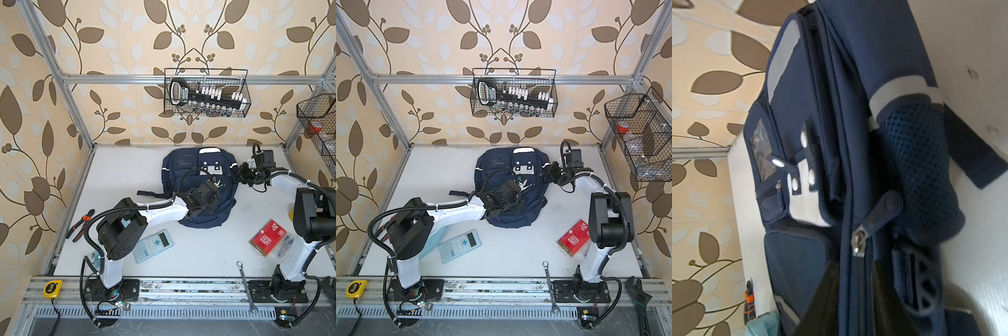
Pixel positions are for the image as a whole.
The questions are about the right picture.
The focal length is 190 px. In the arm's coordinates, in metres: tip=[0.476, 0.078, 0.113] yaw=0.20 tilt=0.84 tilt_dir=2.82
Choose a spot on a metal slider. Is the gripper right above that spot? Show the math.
Metal slider: at (857, 243)
Going straight down, the gripper lands at: (884, 252)
Offset right in the picture: about -0.011 m
Offset up in the picture: about 0.006 m
Picture right, in the arm's axes = (cos(yaw), sin(yaw)) = (cos(0.20), sin(0.20)) = (0.980, 0.199)
Picture up, in the arm's axes = (-sin(yaw), cos(yaw)) = (-0.199, 0.980)
Move = offset right * picture right + offset up * picture up = -0.011 * (0.980, 0.199) + 0.006 * (-0.199, 0.980) = (-0.012, 0.004) m
New position = tip + move = (0.476, 0.078) + (-0.012, 0.004) = (0.464, 0.082) m
Distance to move = sqrt((-0.012)^2 + 0.004^2) = 0.013 m
Lined up (within 0.02 m)? 0.013 < 0.02, so yes
